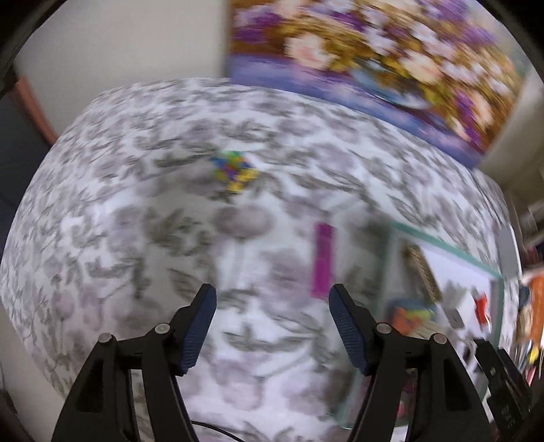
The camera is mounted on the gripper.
### Could you estimate how far the point at 301,306 is from the camera?
approximately 7.8 inches

### Could you estimate how far the point at 329,279 is from the camera?
approximately 8.1 inches

### Could you estimate how far the point at 119,131 is from the camera?
approximately 11.5 inches

### Could you estimate how far the point at 389,100 is from the camera?
approximately 11.0 inches

### Could you estimate how far the point at 123,228 is from the camera?
approximately 8.6 inches

